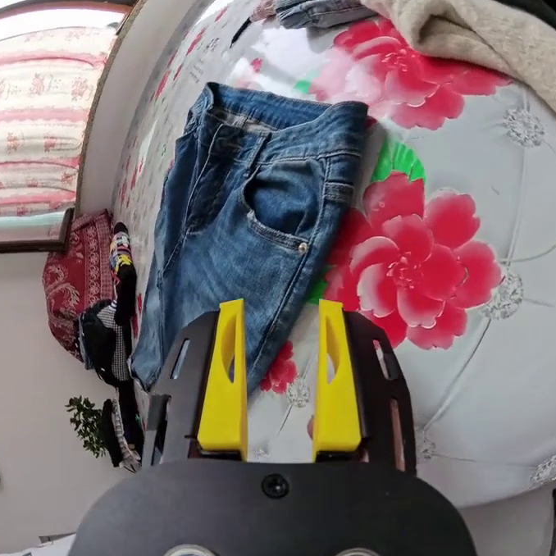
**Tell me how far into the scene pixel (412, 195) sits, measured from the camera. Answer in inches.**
~6.2 inches

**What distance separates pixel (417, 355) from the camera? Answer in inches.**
~5.8 inches

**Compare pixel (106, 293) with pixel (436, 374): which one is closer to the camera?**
Pixel (436, 374)

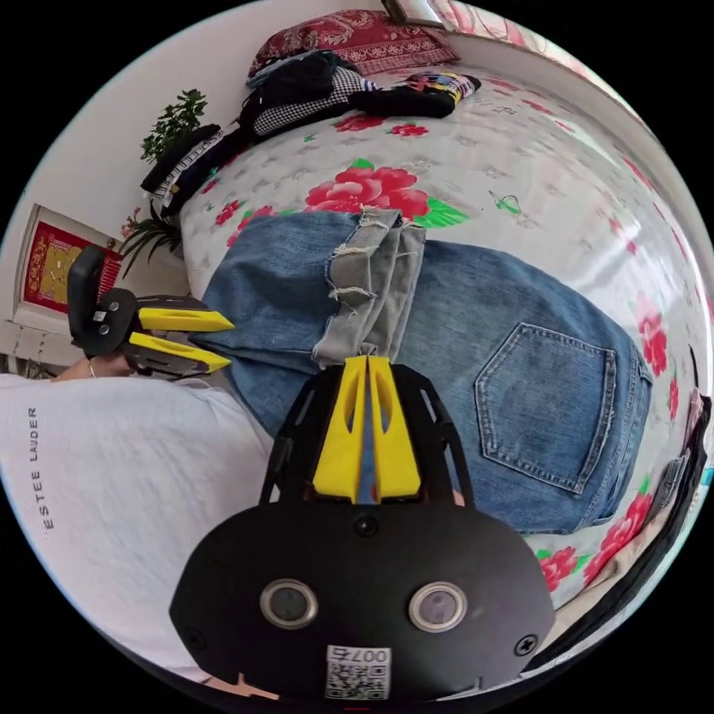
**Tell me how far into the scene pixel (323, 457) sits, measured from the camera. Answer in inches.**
~2.7 inches

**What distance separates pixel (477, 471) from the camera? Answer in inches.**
~7.1 inches

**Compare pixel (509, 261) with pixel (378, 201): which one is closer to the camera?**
Pixel (509, 261)

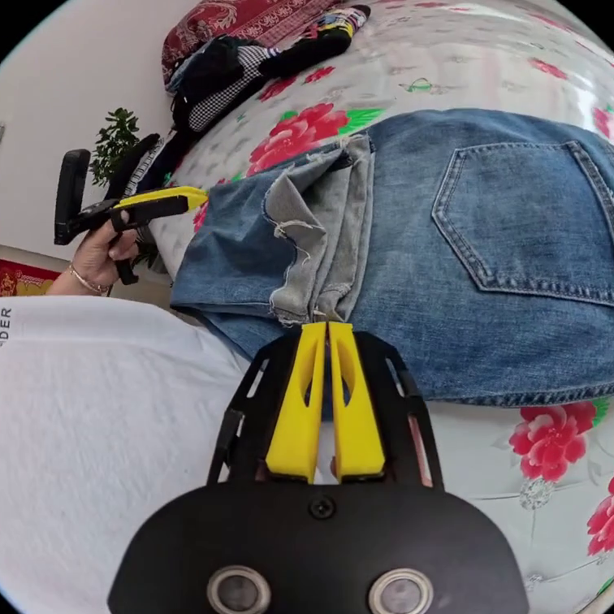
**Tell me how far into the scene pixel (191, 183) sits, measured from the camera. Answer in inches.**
~24.8 inches

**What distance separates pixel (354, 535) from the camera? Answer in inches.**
~1.3 inches

